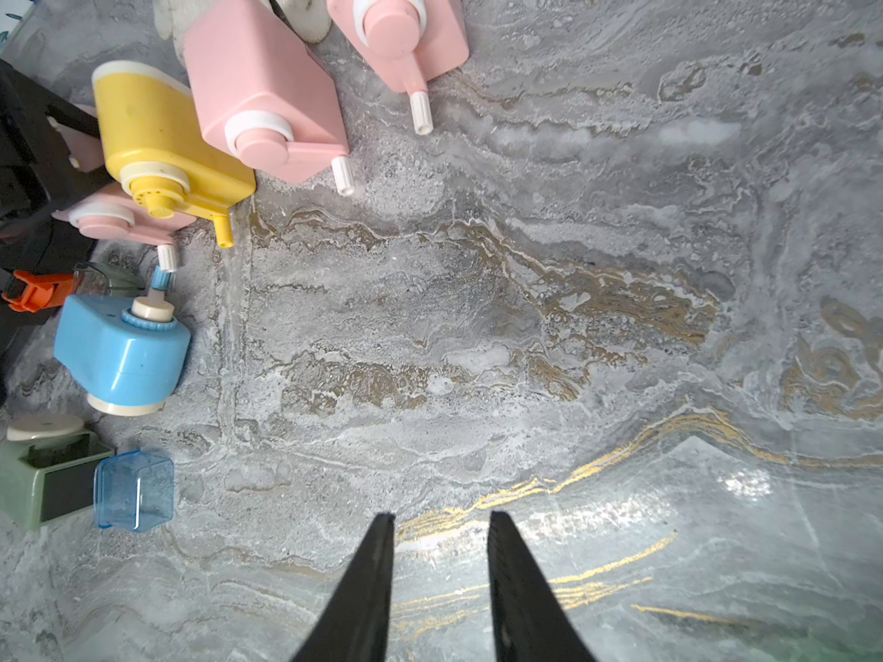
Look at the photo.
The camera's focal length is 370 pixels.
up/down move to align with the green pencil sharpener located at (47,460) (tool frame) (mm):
down: 152
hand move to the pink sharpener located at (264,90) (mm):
left: 95, up: 103, forward: 159
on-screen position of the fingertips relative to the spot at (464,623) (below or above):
above
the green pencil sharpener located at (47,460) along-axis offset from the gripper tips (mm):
170
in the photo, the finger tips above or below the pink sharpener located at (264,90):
below
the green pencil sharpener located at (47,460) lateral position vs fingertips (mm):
left: 343
